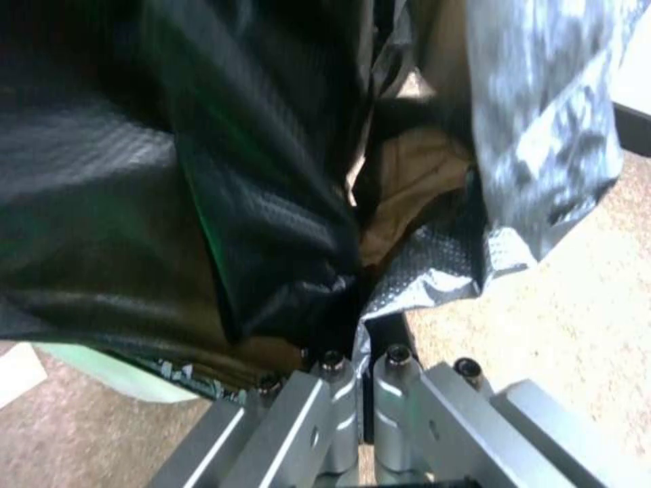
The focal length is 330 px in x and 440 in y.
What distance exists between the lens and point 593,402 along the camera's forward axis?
1.256 feet

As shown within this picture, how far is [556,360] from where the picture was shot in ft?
1.252

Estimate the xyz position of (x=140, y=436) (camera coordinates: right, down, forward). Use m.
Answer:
(-0.166, 0.127, 0.290)

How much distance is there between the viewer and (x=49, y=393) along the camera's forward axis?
0.951ft

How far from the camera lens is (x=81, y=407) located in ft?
0.953

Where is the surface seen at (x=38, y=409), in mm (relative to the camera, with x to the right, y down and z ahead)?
(-251, 107, 284)

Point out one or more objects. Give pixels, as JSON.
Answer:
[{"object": "pale bin wall", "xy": [132, 381]}, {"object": "black film", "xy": [258, 204]}]

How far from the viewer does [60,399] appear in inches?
11.39

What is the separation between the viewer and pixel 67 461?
0.276 metres

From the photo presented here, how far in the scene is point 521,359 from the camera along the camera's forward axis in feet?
1.222

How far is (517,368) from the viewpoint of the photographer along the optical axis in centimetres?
36.8
